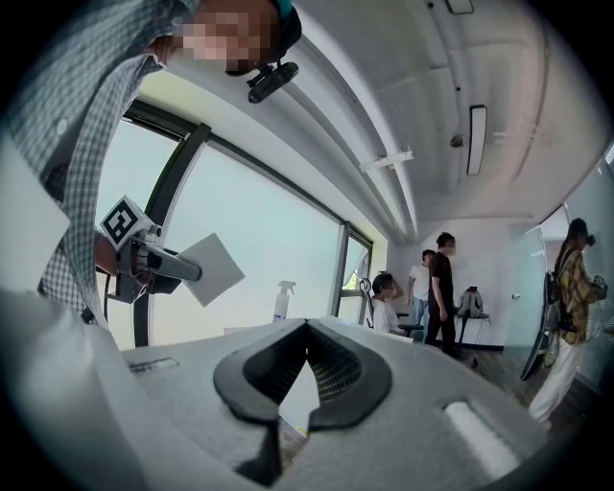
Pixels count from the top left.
[request] Point x=224, y=134 — depth?
Options: 10.0 feet | 1.1 feet | 4.9 feet | 2.4 feet
[reply] 2.4 feet
[request] What's the depth of point x=228, y=201 in this frame?
Options: 2.9 feet | 6.2 feet
[reply] 2.9 feet
[request] Let me know the depth of point x=267, y=255.
Options: 0.9 feet | 3.7 feet | 2.3 feet | 1.5 feet
[reply] 3.7 feet
[request] i need the depth for point x=358, y=169
Options: 4.0 feet | 6.0 feet
[reply] 4.0 feet
[request] what is distance of point x=355, y=303 to the camera
Options: 4.0 feet | 13.5 feet | 24.8 feet | 7.3 feet
[reply] 7.3 feet
[request] Estimate depth: point x=425, y=303.
Options: 6.9 feet | 13.8 feet
[reply] 6.9 feet
[request] So how far away from us is point x=430, y=186 in this picture?
Options: 4.5 feet | 15.5 feet | 8.4 feet
[reply] 8.4 feet
